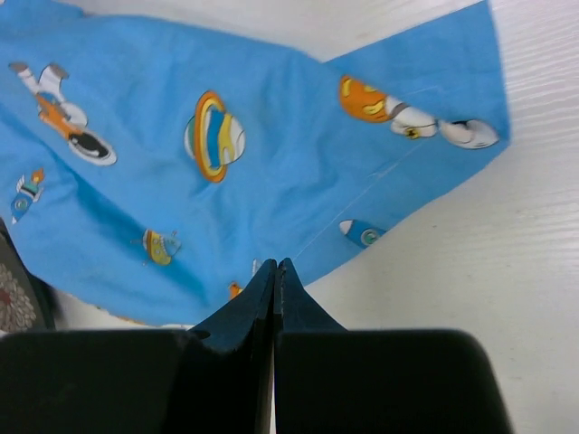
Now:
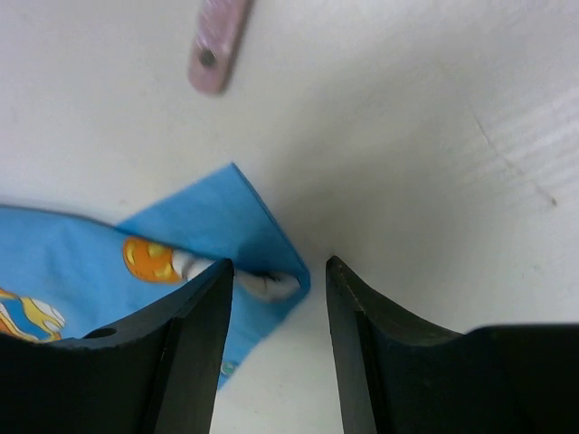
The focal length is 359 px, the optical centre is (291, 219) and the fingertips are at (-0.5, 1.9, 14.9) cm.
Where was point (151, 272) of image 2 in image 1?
[360, 107]
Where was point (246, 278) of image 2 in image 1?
[446, 126]
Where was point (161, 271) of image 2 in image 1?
[370, 107]
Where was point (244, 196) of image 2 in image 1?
[486, 36]
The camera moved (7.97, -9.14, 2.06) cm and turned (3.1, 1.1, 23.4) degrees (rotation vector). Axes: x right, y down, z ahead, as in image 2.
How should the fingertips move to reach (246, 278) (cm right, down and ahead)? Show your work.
Same point in image 1: (446, 126)
Lens distortion: small
With the camera's turn undone = (446, 126) rotated by (-3.1, -1.1, -23.4) degrees = (391, 96)
Disparity in y = 96 - 278 = -182 px
Pixels from centre = 96 - 219 = -123 px
Depth = (focal length · move down - pixels from centre · move ahead) / disparity = (359 · (-9.14) - (-123) · 2.06) / (-182) = (-3281.26 - (-253.38)) / (-182) = -3027.88 / (-182) = 16.6 cm
Right of the camera = (x - centre x) · depth / focal length = (246 - 291) · 16.6 / 359 = -2.1 cm
Down from the camera = (y - centre y) · depth / focal length = (278 - 219) · 16.6 / 359 = 2.7 cm
Offset = (right, down, depth) - fingertips = (-2.1, 2.7, 16.6) - (-0.5, 1.9, 14.9) = (-1.6, 0.8, 1.7) cm
If I closed now, would that point be between the fingertips? no
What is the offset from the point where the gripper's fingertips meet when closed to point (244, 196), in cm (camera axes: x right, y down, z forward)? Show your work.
Same point in image 1: (486, 36)
Lens distortion: small
With the camera's turn undone = (486, 36) rotated by (-3.1, -1.1, -23.4) degrees = (391, 3)
Disparity in y = 3 - 196 = -193 px
Pixels from centre = 3 - 219 = -216 px
Depth = (focal length · move down - pixels from centre · move ahead) / disparity = (359 · (-9.14) - (-216) · 2.06) / (-193) = (-3281.26 - (-444.96)) / (-193) = -2836.3 / (-193) = 14.7 cm
Right of the camera = (x - centre x) · depth / focal length = (244 - 291) · 14.7 / 359 = -1.9 cm
Down from the camera = (y - centre y) · depth / focal length = (196 - 219) · 14.7 / 359 = -0.9 cm
Offset = (right, down, depth) - fingertips = (-1.9, -0.9, 14.7) - (-0.5, 1.9, 14.9) = (-1.4, -2.8, -0.2) cm
If I closed now, would that point be between the fingertips? no
